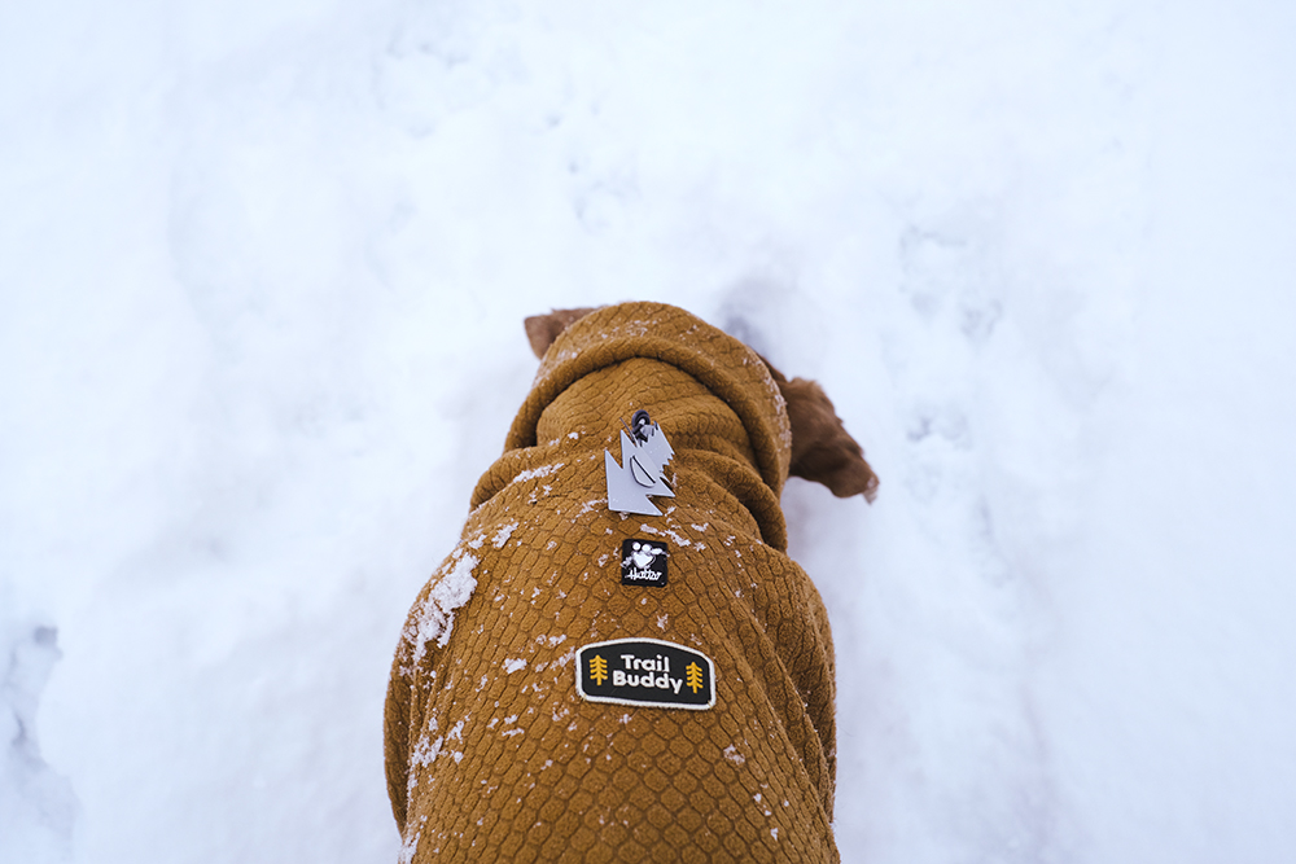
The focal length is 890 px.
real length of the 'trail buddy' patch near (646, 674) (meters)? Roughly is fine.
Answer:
0.07 meters
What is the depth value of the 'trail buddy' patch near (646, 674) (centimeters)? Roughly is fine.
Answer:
47 centimeters
